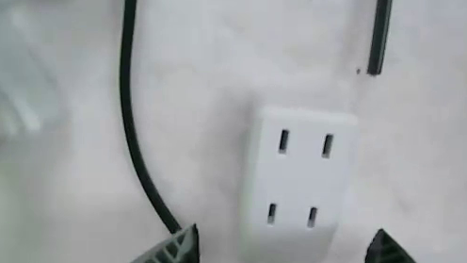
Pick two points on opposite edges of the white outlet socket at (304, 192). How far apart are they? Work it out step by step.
Real span ≈ 3.5 cm
Opposite edges: (242, 185), (344, 197)
Apparent span = √((344 - 242)² + (197 - 185)²) = 103 px
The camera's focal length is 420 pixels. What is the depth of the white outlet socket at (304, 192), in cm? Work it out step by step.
Depth = focal length · real span / apparent span = 420 · 3.5 / 103 = 14.3 cm
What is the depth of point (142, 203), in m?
0.157
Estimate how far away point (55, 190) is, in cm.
15.7
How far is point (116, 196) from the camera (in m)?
0.157
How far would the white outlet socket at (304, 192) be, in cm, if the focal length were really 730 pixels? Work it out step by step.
Depth = focal length · real span / apparent span = 730 · 3.5 / 103 = 24.8 cm
